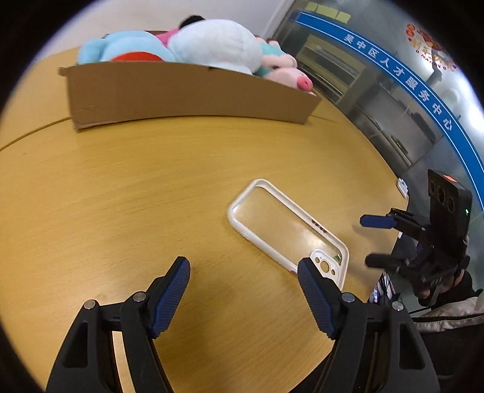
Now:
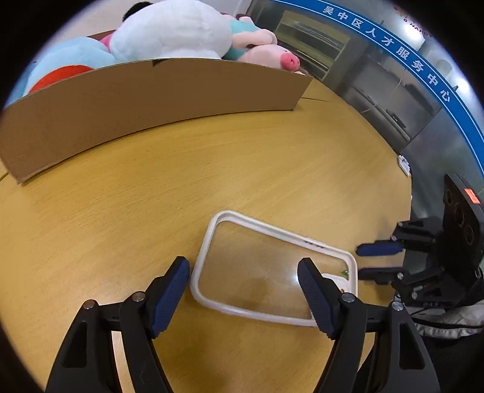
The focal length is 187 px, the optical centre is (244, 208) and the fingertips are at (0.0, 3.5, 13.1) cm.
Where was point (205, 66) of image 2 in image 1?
[243, 79]
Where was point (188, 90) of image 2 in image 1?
[228, 94]
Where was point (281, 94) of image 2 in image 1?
[295, 109]
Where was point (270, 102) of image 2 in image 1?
[286, 114]
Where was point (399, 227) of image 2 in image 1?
[392, 210]
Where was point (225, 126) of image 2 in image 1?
[249, 127]
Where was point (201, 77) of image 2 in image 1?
[238, 87]
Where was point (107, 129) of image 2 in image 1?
[161, 108]
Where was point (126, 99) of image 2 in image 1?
[183, 90]
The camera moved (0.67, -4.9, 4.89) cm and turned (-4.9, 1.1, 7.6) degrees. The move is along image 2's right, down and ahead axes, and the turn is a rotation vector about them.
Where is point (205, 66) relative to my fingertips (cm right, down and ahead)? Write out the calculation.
In image 1: (243, 79)
Lens distortion: too large to triangulate
Depth by eye ≈ 14.6 cm
Right of the camera ≈ -3.9 cm
Down from the camera ≈ -14.4 cm
From the fingertips = (right, down, depth) − fingertips = (-3.9, -14.4, 14.6) − (0.0, 3.5, 13.1) = (-3.9, -17.9, 1.5) cm
Between the fingers? no
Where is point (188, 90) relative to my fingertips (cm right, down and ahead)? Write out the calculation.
In image 1: (228, 94)
Lens distortion: too large to triangulate
Depth by eye ≈ 16.0 cm
Right of the camera ≈ -5.8 cm
Down from the camera ≈ -12.2 cm
From the fingertips = (right, down, depth) − fingertips = (-5.8, -12.2, 16.0) − (0.0, 3.5, 13.1) = (-5.8, -15.7, 2.9) cm
Between the fingers? no
